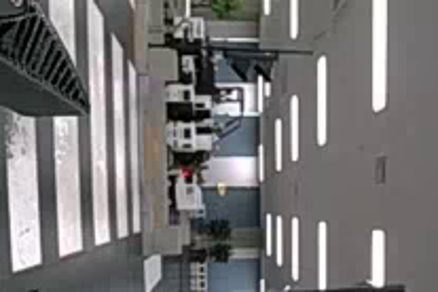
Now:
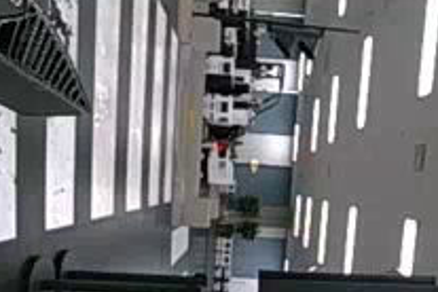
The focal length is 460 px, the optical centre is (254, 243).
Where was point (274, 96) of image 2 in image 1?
[235, 119]
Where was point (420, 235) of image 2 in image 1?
[387, 245]
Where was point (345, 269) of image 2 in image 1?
[320, 285]
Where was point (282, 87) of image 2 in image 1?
[243, 110]
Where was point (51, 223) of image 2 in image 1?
[19, 264]
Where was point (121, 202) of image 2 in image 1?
[90, 236]
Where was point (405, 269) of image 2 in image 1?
[376, 280]
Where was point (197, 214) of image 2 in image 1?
[169, 242]
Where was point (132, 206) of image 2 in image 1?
[101, 239]
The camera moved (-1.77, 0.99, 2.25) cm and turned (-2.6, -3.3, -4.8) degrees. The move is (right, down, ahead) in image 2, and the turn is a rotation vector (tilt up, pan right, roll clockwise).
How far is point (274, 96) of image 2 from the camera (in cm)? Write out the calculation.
Same point in image 1: (235, 119)
Lens distortion: small
Corrected for the turn = (235, 119) rotated by (2.6, 3.3, 4.8) degrees = (273, 96)
Parallax in x = 273 - 274 = -1 px, too small to triangulate
Estimated depth ≈ 1046.7 cm
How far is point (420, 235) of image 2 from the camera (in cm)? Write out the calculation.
Same point in image 1: (387, 245)
Lens distortion: small
Corrected for the turn = (387, 245) rotated by (2.6, 3.3, 4.8) degrees = (416, 236)
Parallax in x = 416 - 420 = -4 px, too small to triangulate
Estimated depth ≈ 421.5 cm
